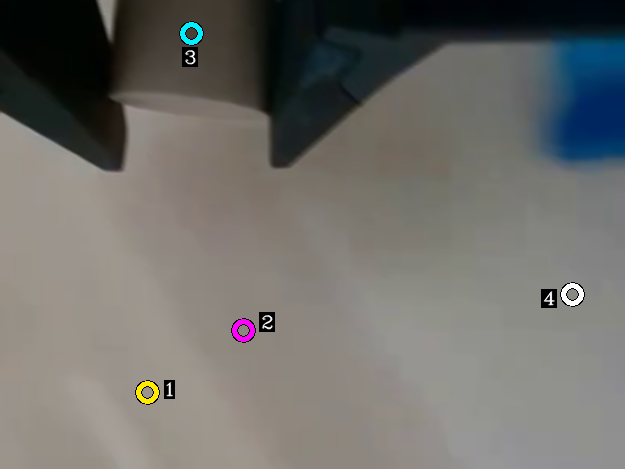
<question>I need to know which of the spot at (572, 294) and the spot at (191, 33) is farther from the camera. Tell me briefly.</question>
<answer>The spot at (572, 294) is deeper.</answer>
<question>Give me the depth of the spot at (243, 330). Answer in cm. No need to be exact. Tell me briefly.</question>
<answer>The camera is 16 cm from the spot at (243, 330).</answer>
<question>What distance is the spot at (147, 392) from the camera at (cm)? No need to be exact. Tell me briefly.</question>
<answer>Maybe 16 cm.</answer>
